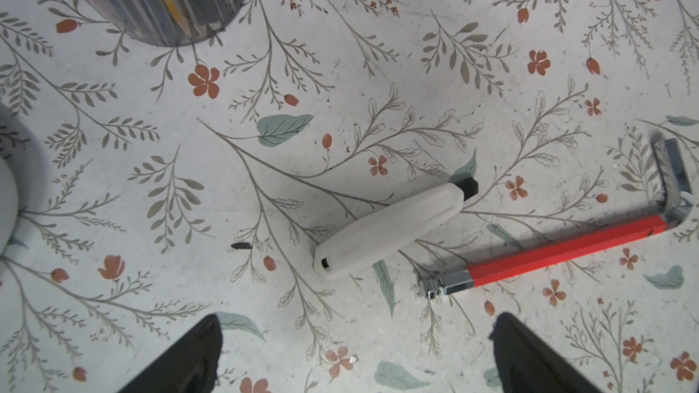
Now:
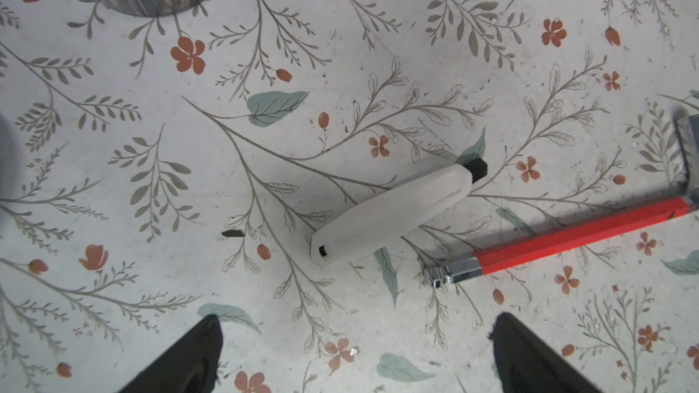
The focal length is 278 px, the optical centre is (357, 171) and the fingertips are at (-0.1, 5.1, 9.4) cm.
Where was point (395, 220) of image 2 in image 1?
[393, 234]
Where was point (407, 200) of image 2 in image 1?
[404, 216]
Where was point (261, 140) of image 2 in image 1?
[269, 159]
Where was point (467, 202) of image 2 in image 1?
[460, 218]
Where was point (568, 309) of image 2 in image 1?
[556, 320]
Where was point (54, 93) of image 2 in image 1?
[81, 115]
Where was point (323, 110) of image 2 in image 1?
[326, 132]
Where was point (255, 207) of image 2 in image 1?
[263, 221]
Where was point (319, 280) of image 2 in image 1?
[320, 290]
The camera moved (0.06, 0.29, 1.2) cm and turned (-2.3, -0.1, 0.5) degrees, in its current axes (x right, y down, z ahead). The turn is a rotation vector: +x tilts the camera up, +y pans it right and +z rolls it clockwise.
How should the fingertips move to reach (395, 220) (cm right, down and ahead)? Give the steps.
Match in image 1: (393, 234)
Lens distortion: small
With the camera's turn undone = (393, 234) rotated by (2.3, 0.1, -0.5) degrees = (394, 222)
Shift in y = 222 − 220 = 2 px, too small to triangulate
Depth ≈ 13.9 cm
Right of the camera ≈ 1.9 cm
Down from the camera ≈ 2.3 cm
From the fingertips = (right, down, depth) − fingertips = (1.9, 2.3, 13.9) − (-0.1, 5.1, 9.4) = (2.0, -2.8, 4.5) cm
Would the fingertips close on that exact spot? no
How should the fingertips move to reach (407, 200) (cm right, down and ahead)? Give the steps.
Match in image 1: (404, 216)
Lens distortion: small
With the camera's turn undone = (404, 216) rotated by (2.3, 0.1, -0.5) degrees = (405, 204)
Shift in y = 204 − 200 = 4 px, too small to triangulate
Depth ≈ 14.1 cm
Right of the camera = (x − centre x) × depth / focal length = (407 − 357) × 14.1 / 278 = 2.5 cm
Down from the camera = (y − centre y) × depth / focal length = (200 − 171) × 14.1 / 278 = 1.5 cm
From the fingertips = (right, down, depth) − fingertips = (2.5, 1.5, 14.1) − (-0.1, 5.1, 9.4) = (2.6, -3.6, 4.7) cm
Would the fingertips close on that exact spot? no
